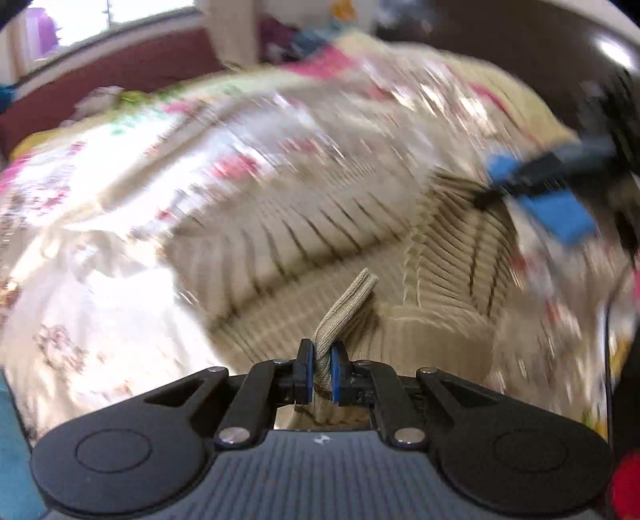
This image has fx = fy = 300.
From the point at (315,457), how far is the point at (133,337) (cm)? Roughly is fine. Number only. 30
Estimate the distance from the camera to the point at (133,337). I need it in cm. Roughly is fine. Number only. 27
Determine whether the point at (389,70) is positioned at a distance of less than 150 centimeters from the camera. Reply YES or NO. YES
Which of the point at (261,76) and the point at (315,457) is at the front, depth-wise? point at (315,457)
